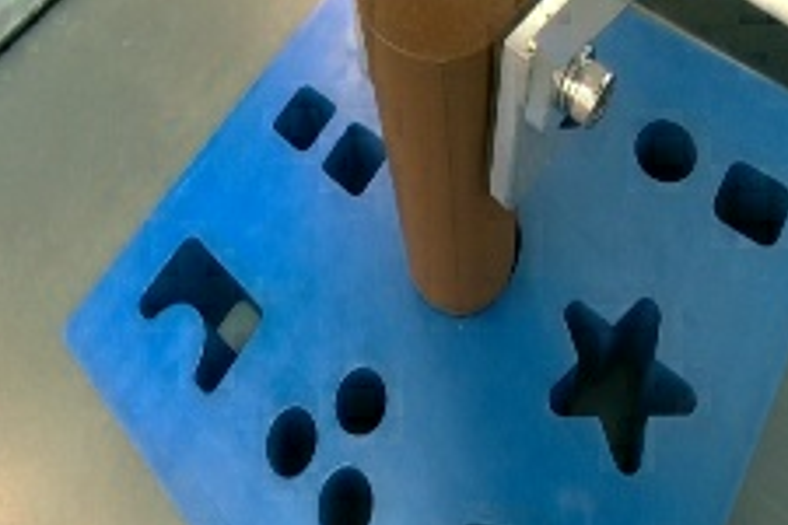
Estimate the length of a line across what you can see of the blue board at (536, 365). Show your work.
Actual size ≈ 23.6 cm
Edge pixels: (153, 220), (752, 447)
Size in pixels = sqrt((752 - 153)^2 + (447 - 220)^2) = 641 px
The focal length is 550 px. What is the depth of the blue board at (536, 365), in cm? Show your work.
Depth = focal length * actual size / size in pixels = 550 * 23.6 / 641 = 20.2 cm
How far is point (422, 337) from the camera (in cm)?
19.8
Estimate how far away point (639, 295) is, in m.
0.19
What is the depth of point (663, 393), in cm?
18.8
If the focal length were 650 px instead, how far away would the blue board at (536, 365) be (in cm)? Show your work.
Depth = focal length * actual size / size in pixels = 650 * 23.6 / 641 = 23.9 cm
